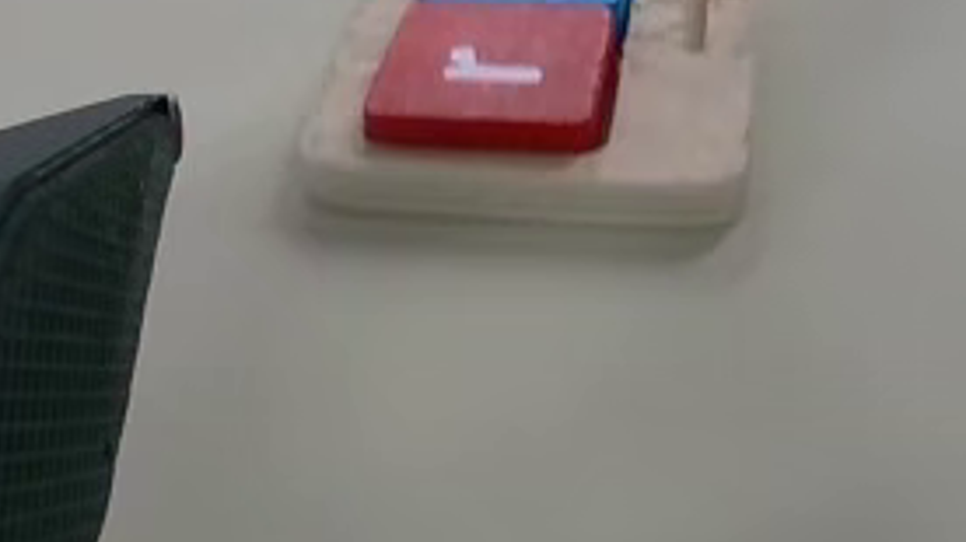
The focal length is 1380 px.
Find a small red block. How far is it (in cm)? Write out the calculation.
Position in the image: (481, 78)
Endpoints: (380, 73), (615, 82)
Span in pixels = sqrt((615 - 380)^2 + (82 - 73)^2) = 235 px
True span ≈ 3.2 cm
Depth = focal length * true span / span in pixels = 1380 * 3.2 / 235 = 18.8 cm
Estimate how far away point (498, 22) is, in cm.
19.7
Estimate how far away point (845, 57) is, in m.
0.208
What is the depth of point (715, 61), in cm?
19.4
